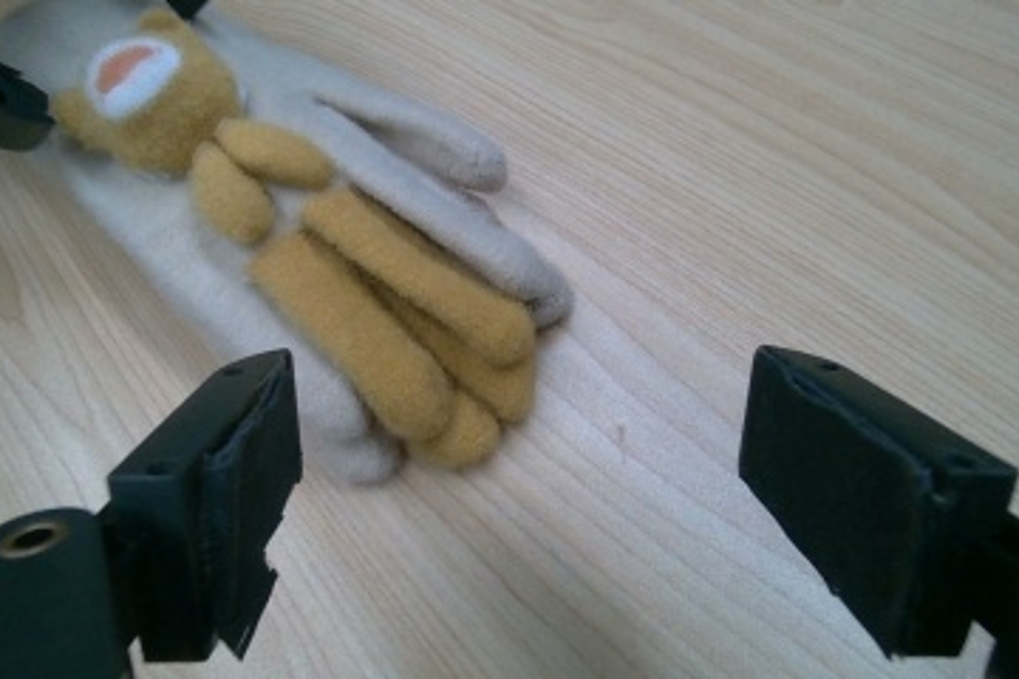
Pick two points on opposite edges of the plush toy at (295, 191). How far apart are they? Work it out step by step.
Actual size: about 8.6 cm
Edges: (177, 301), (395, 99)
Size in pixels = sqrt((395 - 177)^2 + (301 - 99)^2) = 297 px
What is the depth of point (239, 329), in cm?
15.9
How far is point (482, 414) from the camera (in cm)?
15.5
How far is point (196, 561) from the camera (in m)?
0.064
